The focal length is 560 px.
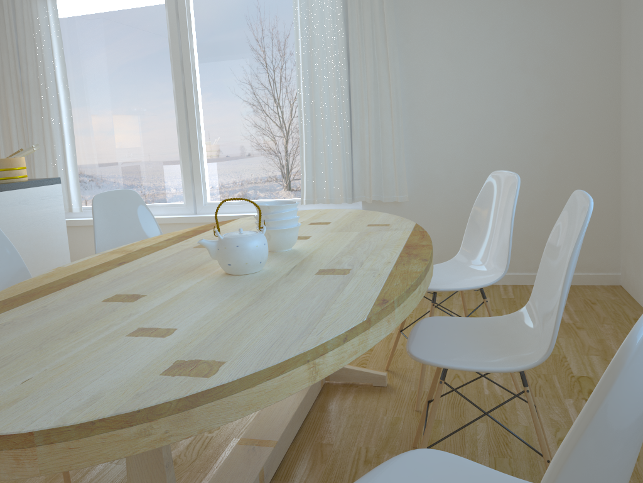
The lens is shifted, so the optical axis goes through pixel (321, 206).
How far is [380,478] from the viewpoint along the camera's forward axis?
1009 millimetres

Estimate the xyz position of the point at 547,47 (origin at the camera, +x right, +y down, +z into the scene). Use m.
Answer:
(1.46, -1.03, 3.59)

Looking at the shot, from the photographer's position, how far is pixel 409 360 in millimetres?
2684

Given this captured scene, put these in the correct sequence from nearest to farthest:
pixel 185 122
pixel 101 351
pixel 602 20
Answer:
pixel 101 351 → pixel 602 20 → pixel 185 122

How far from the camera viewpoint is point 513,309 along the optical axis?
3329mm

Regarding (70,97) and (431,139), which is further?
(70,97)

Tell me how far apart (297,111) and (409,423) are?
2503 millimetres

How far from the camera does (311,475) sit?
1.81 m

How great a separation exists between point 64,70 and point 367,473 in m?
4.37

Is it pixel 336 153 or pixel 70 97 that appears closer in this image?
pixel 336 153

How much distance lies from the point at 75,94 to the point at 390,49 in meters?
2.65

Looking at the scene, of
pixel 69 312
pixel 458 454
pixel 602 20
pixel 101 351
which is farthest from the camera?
pixel 602 20

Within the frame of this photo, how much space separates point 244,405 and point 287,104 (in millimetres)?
3467

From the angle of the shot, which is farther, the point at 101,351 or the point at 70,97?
the point at 70,97

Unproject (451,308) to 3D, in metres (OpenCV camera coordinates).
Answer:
(0.80, 0.63, 3.41)

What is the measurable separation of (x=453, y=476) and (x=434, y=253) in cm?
300

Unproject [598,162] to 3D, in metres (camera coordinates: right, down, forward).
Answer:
(1.80, -0.28, 3.61)

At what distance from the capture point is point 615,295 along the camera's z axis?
347cm

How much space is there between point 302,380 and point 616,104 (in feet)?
11.0

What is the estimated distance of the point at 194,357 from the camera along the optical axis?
961 millimetres

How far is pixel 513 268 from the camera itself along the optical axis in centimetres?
383

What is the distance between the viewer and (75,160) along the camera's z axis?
14.9ft

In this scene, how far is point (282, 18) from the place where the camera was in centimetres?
409
